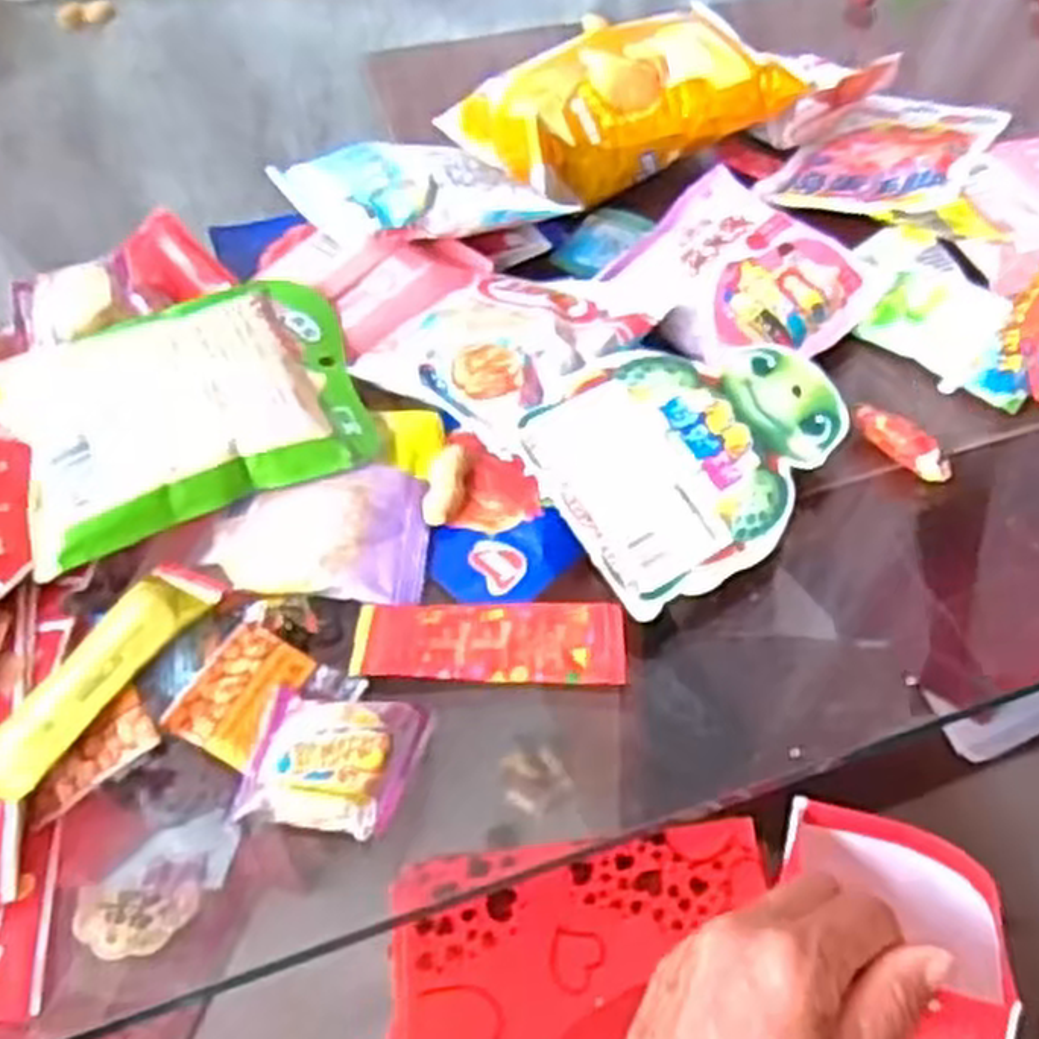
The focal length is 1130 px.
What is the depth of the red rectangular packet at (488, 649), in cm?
45.6
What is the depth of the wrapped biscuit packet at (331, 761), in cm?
41.0
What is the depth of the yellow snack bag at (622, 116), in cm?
67.8
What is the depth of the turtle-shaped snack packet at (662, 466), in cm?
50.6
